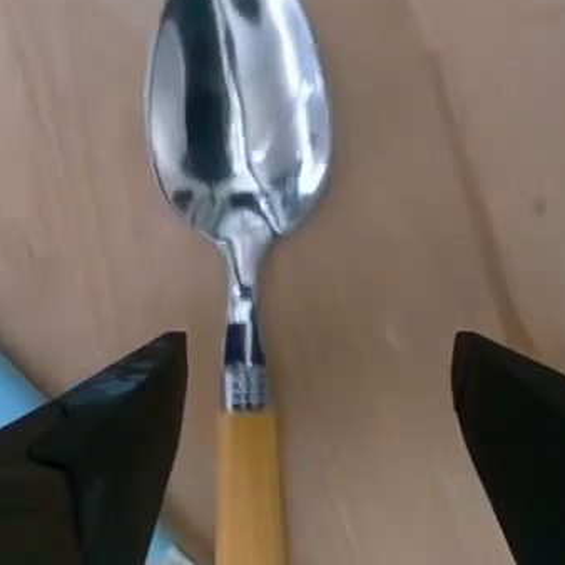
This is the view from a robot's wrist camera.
Left of the end effector or right of it, where's the orange-handled spoon near (236, 214)?
left
How far off is the orange-handled spoon near (236, 214) from whoever took this picture? Answer in centimeters. Just the number.
11.7
Do the fingers need to come up or go down in the wrist cam's view to aim at the orange-handled spoon near (236, 214)?
up
